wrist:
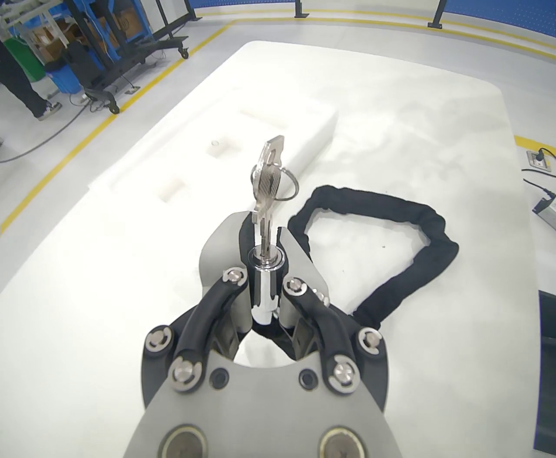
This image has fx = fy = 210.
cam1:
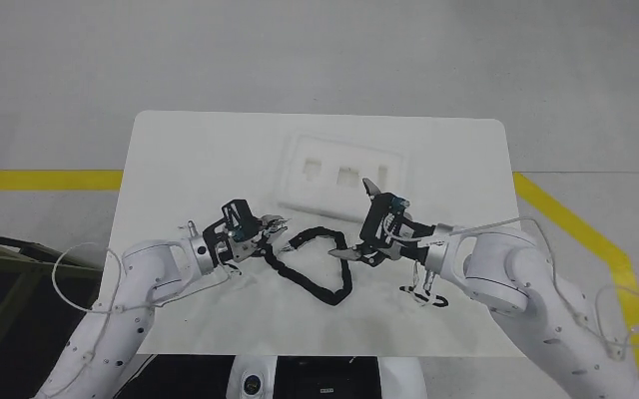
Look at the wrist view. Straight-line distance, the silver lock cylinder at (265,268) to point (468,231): 0.28 m.
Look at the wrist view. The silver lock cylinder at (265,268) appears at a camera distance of 0.10 m.
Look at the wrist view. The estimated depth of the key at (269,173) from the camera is 0.09 m.
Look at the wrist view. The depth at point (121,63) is 1.77 m.
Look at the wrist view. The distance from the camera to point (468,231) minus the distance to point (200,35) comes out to -2.06 m.
